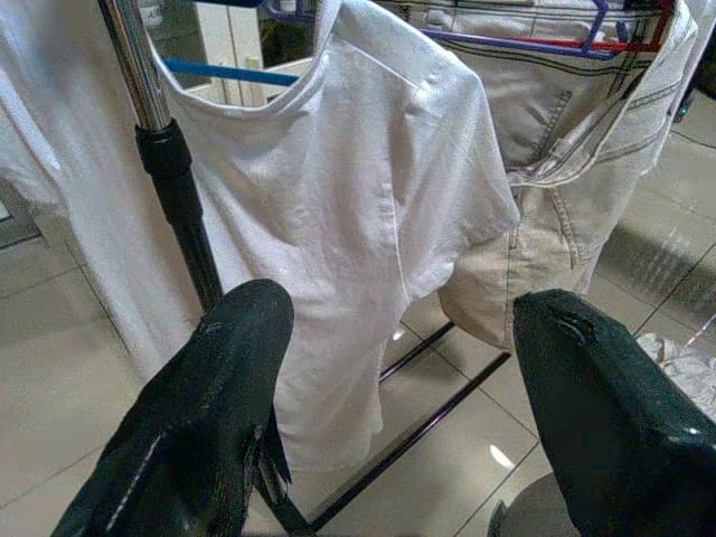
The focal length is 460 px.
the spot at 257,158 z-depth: 12.5 in
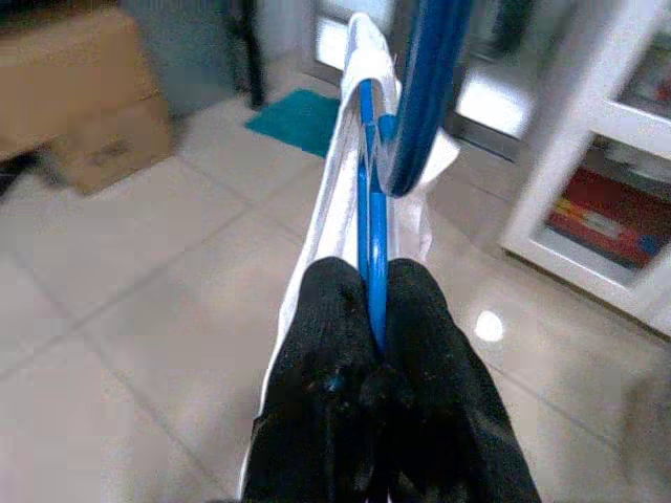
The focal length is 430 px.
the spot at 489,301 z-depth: 41.1 in
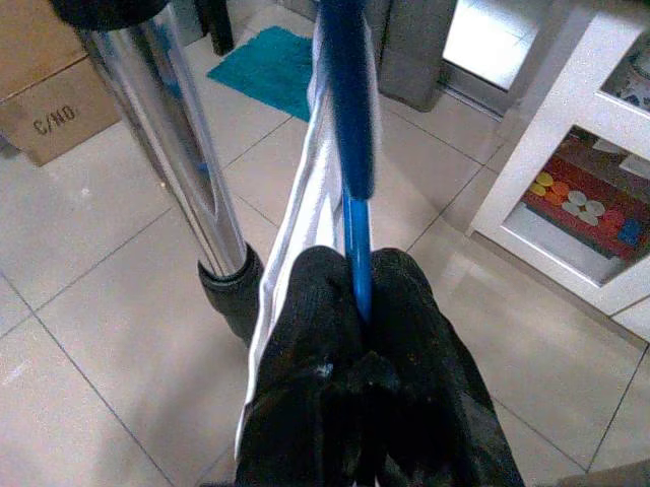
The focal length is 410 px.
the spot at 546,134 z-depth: 28.3 in
